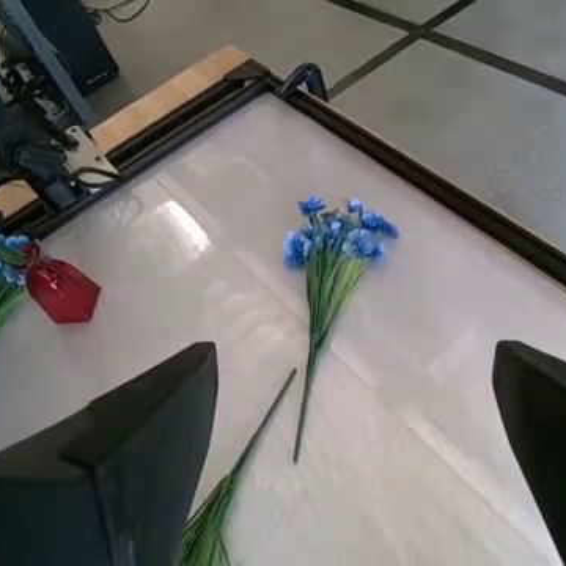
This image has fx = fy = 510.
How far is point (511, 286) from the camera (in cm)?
54.0
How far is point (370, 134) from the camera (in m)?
0.71
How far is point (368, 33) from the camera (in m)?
2.33
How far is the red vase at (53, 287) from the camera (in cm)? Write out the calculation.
Physical size ≈ 6.1 cm
Edge pixels: (40, 305), (72, 264)
Size in the image = √((72 - 40)² + (305 - 264)²) = 52 px
Depth = focal length × physical size / size in the image = 510 × 6.1 / 52 = 59.8 cm
